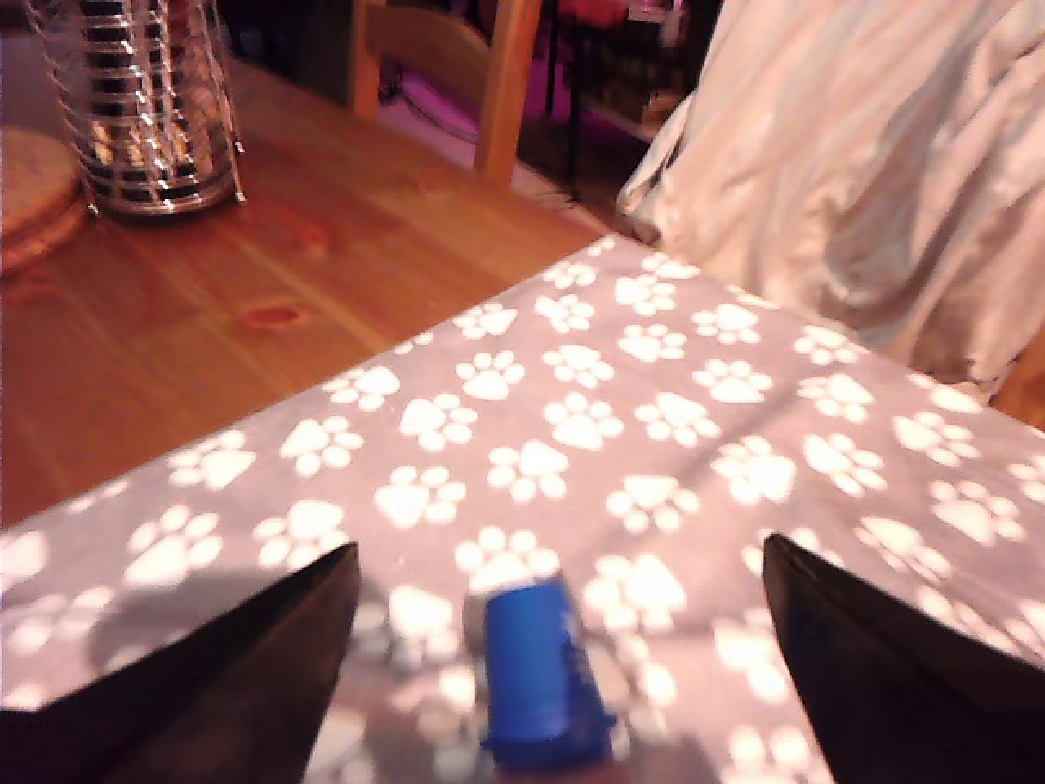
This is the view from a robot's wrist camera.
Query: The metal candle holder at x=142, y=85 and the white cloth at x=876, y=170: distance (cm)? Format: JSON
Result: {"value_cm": 44.5}
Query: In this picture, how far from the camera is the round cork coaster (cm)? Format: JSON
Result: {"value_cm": 40.4}
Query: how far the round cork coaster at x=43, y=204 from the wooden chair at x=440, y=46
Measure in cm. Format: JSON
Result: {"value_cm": 47.6}
